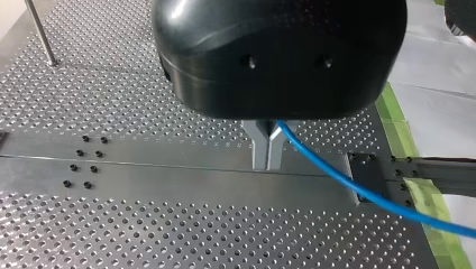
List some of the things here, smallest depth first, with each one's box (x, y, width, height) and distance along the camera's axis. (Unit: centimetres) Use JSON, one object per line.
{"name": "green tape", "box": [405, 178, 67, 91], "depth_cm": 49.9}
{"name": "green tape", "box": [376, 83, 43, 75], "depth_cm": 65.3}
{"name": "metal rod", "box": [25, 0, 32, 66], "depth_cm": 68.3}

